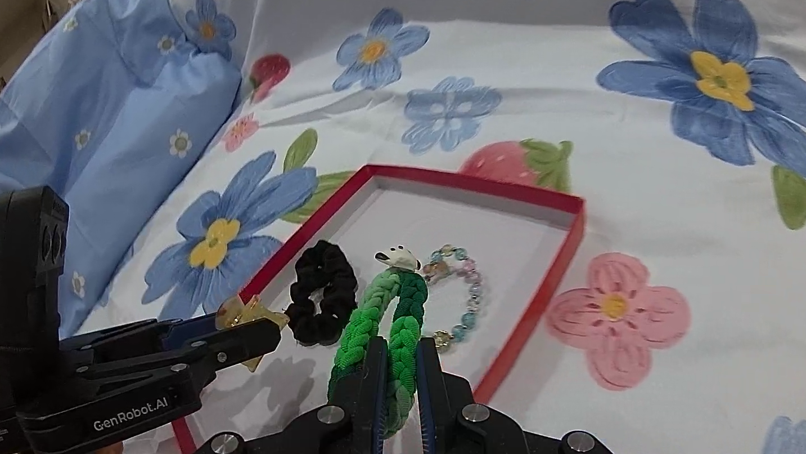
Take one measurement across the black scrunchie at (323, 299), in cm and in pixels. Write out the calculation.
Actual size ≈ 7.9 cm
Opposite edges: (312, 345), (335, 244)
Size in pixels = √((335 − 312)² + (345 − 244)²) = 104 px
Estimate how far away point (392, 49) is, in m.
0.384
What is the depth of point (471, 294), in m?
0.207
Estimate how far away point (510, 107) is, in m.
0.294
